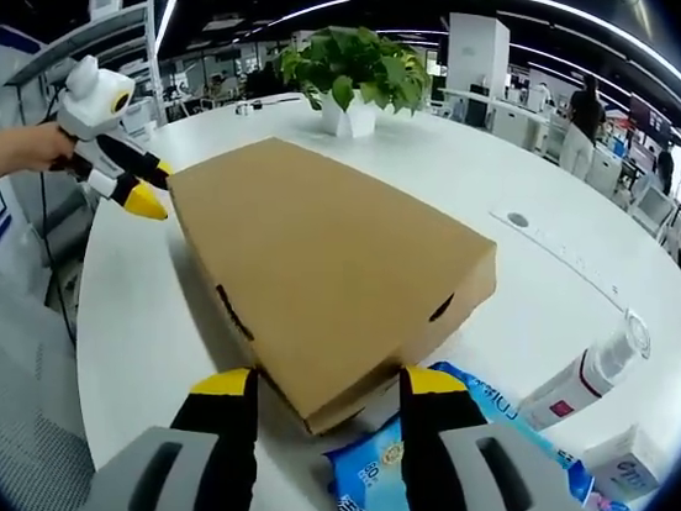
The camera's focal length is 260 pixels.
[request] What is the distance between the camera and the box located at (326,257)?
[reply] 13.7 centimetres
[request] In this picture, how far from the camera is the point at (160,425)?
[reply] 13.3 centimetres
[request] Which object lies further away from the lens, the point at (128,163) or the point at (241,110)?
[reply] the point at (241,110)
[request] Need depth of the point at (458,143) from the camera.
[reply] 61.5 centimetres
